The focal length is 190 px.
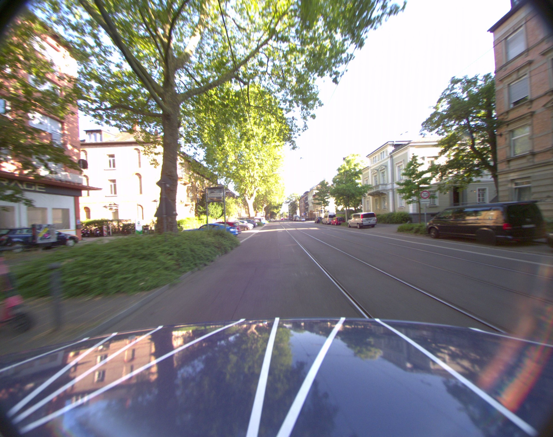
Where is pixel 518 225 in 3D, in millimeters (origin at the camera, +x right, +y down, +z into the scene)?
(10366, 195, 8338)

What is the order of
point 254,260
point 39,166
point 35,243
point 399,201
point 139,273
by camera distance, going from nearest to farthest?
point 139,273, point 254,260, point 35,243, point 39,166, point 399,201

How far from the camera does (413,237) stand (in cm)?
1413

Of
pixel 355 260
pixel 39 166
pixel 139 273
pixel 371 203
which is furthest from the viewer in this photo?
pixel 371 203

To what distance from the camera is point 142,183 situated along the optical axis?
89.8 ft

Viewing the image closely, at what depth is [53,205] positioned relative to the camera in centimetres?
1452

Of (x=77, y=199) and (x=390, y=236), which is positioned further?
(x=77, y=199)

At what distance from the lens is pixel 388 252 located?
27.2 ft

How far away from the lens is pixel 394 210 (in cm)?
2738

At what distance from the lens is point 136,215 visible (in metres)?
27.5

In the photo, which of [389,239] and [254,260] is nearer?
[254,260]

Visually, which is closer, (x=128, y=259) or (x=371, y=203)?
(x=128, y=259)

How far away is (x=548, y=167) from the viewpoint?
1184 cm

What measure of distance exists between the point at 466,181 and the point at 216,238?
2419cm

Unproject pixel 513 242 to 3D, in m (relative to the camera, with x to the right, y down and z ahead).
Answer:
(10.07, 0.94, 8.30)

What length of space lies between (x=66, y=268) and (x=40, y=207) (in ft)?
50.3

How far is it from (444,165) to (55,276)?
27195 mm

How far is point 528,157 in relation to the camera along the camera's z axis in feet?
41.4

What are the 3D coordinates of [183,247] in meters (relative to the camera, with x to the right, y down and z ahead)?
(-3.19, 0.90, 6.59)

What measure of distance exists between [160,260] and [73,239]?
13.9 m

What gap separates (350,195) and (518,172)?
55.8 ft

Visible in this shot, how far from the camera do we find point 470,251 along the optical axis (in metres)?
8.57

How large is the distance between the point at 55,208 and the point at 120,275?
17.0 m
